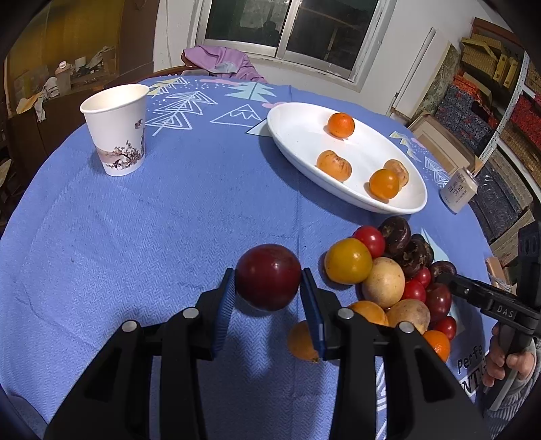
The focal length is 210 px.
A grasp on the dark red plum requires a jaw opening of about 4 centimeters.
The purple cloth has a depth from the camera of 77 centimeters.
The distance of the purple cloth near (220, 63) from the dark red plum near (268, 277) is about 107 centimeters.
When the dark red plum and the paper cup are compared by distance to the camera, the closer is the dark red plum.
